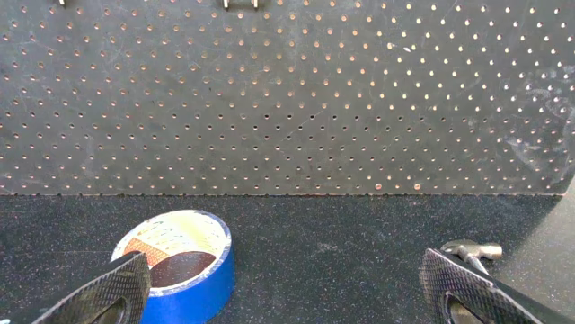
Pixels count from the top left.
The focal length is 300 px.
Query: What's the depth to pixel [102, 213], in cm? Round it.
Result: about 34 cm
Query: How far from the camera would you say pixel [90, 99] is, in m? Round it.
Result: about 0.32 m
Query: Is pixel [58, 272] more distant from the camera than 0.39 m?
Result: no
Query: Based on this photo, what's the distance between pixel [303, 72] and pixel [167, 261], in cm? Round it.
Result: about 23 cm
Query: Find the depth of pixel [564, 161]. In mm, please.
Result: about 369 mm
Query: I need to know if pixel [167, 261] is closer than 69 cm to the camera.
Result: yes
